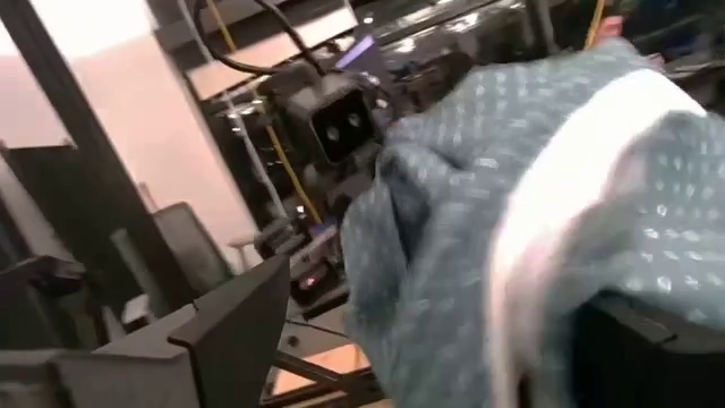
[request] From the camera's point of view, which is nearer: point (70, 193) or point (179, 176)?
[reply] point (70, 193)
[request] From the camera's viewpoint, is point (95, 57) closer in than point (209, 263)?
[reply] no
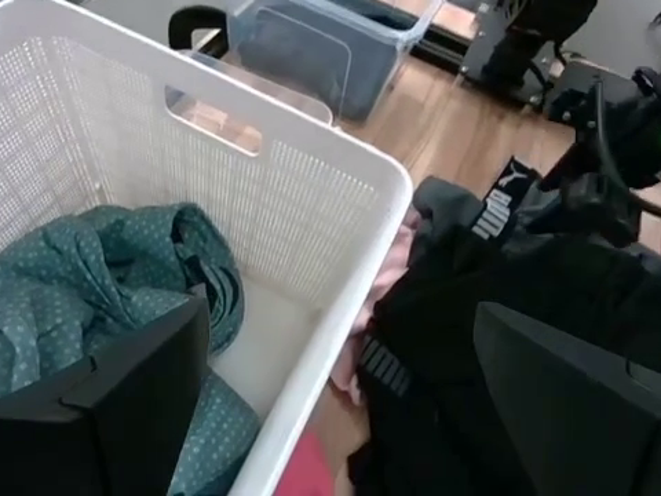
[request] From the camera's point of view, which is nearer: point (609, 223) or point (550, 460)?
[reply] point (550, 460)
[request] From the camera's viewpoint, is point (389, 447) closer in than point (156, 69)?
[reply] no
